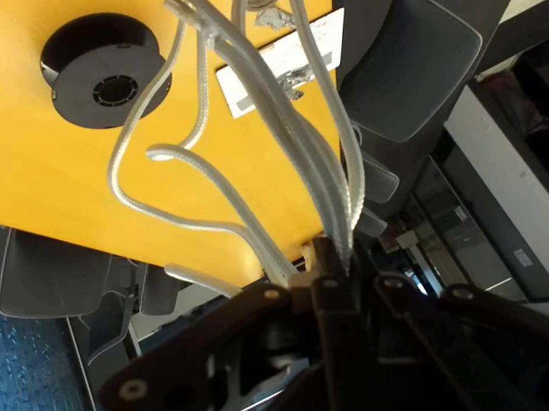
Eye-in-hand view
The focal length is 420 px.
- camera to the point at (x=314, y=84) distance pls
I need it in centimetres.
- 103.4 cm from the camera.
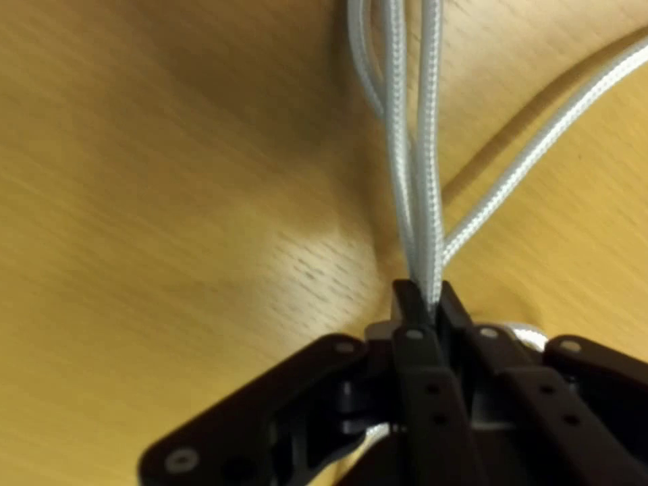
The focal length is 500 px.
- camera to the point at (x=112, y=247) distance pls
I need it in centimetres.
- 18.4 cm from the camera.
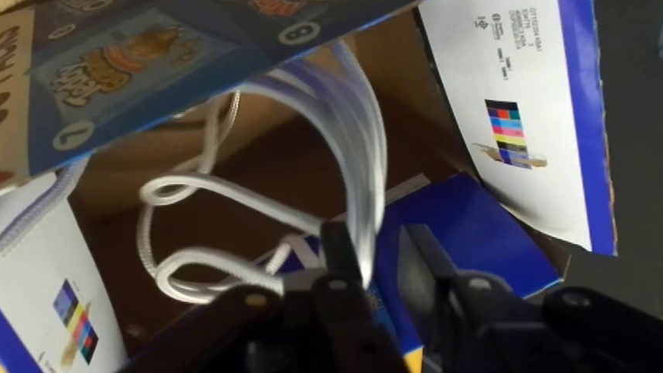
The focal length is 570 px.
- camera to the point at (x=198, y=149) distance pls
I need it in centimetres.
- 42.1 cm from the camera.
